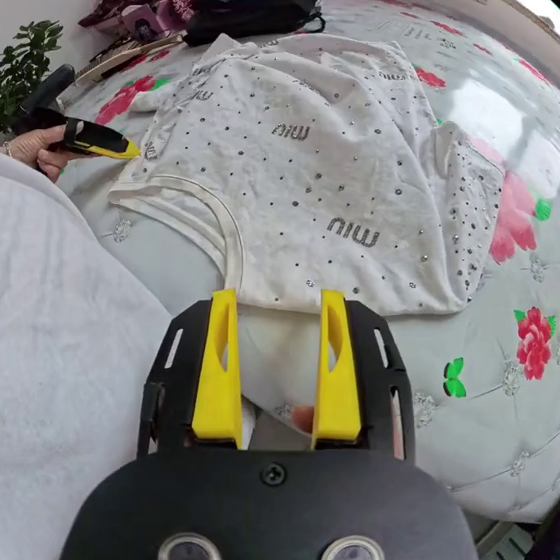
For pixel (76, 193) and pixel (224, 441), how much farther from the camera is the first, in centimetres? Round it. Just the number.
24

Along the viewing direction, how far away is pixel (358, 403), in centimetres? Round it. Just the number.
6

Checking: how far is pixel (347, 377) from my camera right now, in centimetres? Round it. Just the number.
7

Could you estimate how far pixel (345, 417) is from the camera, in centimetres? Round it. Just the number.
6

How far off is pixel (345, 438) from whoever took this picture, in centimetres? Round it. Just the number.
6

